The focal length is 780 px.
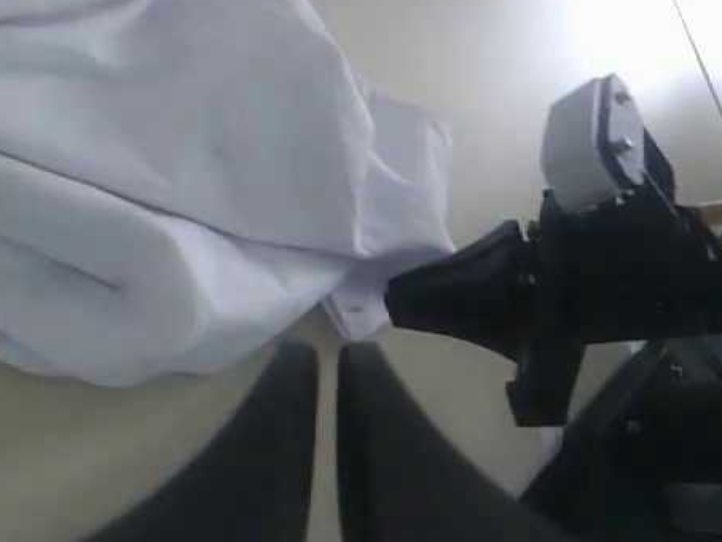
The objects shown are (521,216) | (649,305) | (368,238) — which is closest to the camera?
(649,305)

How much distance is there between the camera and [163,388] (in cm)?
35.1

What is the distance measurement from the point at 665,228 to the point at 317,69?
17.3cm

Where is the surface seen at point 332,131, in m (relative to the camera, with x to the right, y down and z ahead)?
(-0.014, -0.067, 0.373)

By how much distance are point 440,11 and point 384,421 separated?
18.89 inches

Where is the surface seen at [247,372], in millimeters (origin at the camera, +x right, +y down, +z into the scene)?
(-55, 49, 381)

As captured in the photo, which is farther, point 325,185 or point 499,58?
point 499,58

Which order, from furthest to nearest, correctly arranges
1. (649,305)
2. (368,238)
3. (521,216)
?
(521,216), (368,238), (649,305)

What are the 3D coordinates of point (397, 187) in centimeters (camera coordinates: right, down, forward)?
(2.0, -4.6, 42.6)

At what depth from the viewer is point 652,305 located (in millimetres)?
306

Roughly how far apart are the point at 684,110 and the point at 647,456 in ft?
1.21

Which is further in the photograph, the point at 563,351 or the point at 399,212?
the point at 399,212

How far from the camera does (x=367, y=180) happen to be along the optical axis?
0.41 meters

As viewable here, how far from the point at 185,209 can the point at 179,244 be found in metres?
0.03

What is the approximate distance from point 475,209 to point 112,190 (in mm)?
265

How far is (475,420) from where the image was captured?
0.48 m

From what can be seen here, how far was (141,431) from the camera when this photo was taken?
341 millimetres

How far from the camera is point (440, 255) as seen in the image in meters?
0.44

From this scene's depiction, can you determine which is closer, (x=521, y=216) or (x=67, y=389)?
(x=67, y=389)

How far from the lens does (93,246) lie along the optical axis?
320 millimetres

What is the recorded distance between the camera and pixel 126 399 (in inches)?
13.37

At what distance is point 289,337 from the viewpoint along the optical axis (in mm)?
400

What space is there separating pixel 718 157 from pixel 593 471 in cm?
40.5
